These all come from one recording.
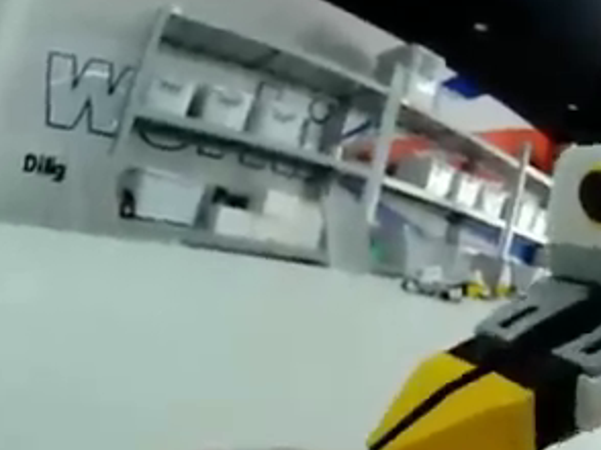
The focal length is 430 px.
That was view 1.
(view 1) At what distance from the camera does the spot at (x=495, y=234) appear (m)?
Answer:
3.66 m
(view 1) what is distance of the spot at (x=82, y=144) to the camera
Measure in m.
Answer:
2.72 m
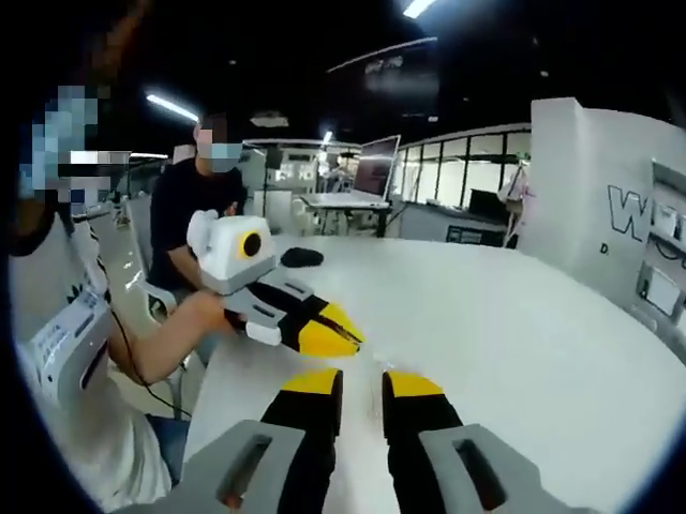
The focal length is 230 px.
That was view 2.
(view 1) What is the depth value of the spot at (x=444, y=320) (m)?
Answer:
0.85 m
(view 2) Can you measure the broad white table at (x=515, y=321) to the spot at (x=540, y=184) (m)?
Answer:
2.77 m
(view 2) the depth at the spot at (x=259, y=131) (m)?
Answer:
4.41 m
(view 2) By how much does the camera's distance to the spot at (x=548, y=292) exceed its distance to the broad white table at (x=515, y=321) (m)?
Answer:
0.16 m
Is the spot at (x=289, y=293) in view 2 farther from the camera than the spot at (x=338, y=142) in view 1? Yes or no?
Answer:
No
